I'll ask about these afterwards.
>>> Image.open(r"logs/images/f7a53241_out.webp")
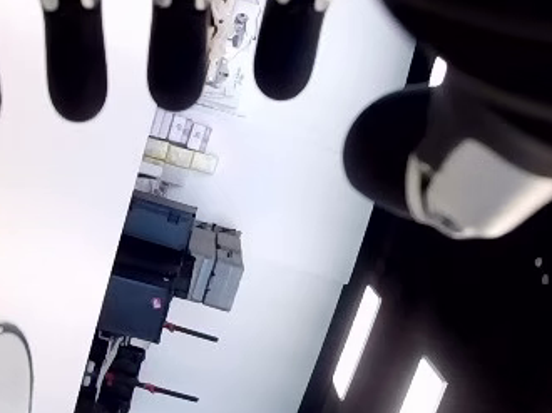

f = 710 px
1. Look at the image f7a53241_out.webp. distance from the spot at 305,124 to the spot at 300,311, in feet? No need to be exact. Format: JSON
{"value_ft": 4}
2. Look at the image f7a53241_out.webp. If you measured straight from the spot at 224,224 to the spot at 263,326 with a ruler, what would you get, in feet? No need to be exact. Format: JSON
{"value_ft": 3}
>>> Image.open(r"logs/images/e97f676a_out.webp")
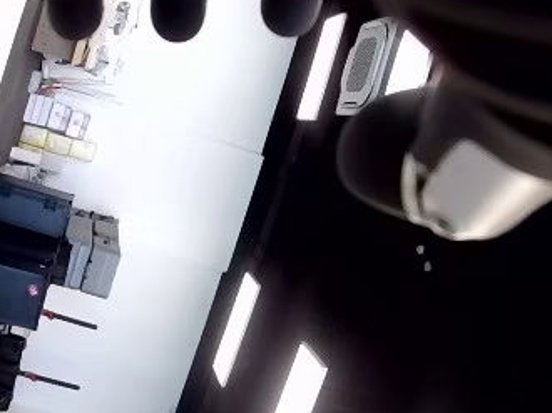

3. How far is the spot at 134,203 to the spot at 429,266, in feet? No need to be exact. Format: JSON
{"value_ft": 7}
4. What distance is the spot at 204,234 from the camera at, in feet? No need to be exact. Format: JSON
{"value_ft": 16}
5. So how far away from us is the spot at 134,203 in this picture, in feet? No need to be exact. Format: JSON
{"value_ft": 16}
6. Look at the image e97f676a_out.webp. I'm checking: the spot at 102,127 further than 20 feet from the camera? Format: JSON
{"value": false}
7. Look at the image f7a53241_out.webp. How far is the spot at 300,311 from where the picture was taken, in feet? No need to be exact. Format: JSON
{"value_ft": 16}
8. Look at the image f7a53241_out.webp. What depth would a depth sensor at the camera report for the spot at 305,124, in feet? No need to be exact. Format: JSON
{"value_ft": 15}
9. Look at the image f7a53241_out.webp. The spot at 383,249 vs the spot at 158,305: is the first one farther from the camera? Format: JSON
{"value": true}
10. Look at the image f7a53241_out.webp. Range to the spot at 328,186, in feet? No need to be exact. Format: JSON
{"value_ft": 16}
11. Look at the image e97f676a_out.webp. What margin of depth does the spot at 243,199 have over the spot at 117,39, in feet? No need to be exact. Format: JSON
{"value_ft": 2}
